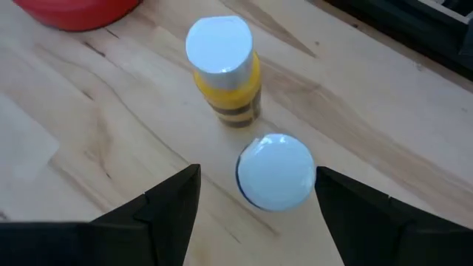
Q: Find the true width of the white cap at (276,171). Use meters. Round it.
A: 0.03
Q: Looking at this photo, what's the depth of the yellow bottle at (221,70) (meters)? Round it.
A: 0.09
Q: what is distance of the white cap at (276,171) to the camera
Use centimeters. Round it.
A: 8
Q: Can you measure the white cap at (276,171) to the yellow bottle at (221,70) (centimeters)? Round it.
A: 4
